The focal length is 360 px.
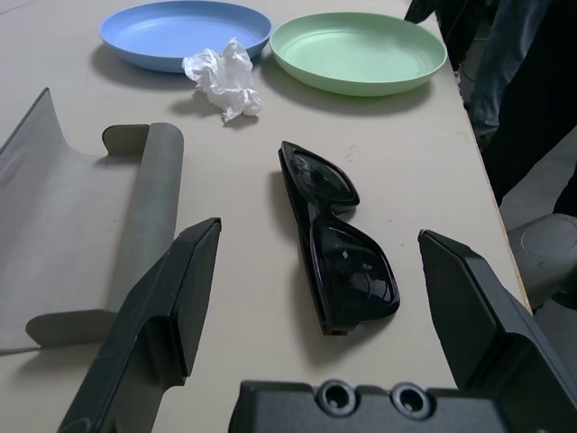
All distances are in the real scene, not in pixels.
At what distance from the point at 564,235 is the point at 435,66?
0.824ft

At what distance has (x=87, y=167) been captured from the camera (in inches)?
10.73

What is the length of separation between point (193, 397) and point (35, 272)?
12.0 centimetres

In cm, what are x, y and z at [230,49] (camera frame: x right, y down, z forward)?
(-5.2, -15.4, 32.2)

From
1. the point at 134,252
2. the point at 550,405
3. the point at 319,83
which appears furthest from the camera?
the point at 319,83

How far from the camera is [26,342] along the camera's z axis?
17.6 centimetres

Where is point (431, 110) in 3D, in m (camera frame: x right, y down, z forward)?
(0.150, -0.113, 0.369)

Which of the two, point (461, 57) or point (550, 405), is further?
point (461, 57)

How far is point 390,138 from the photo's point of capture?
327 mm

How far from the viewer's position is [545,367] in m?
0.070

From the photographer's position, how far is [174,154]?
0.259 metres

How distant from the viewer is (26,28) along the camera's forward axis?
46.1cm

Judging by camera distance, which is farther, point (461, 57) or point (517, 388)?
point (461, 57)

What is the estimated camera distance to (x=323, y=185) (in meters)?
0.249

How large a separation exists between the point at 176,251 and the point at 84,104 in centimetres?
31.3

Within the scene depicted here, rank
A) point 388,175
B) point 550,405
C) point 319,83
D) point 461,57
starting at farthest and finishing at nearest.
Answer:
point 461,57, point 319,83, point 388,175, point 550,405

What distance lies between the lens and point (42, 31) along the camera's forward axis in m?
0.460

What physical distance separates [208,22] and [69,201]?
1.174 ft

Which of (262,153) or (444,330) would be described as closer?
(444,330)

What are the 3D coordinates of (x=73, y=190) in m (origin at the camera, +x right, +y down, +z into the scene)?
(-0.153, -0.020, 0.253)

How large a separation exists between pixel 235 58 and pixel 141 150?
0.125 metres

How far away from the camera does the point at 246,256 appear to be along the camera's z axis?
223 mm

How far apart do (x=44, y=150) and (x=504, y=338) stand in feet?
0.893
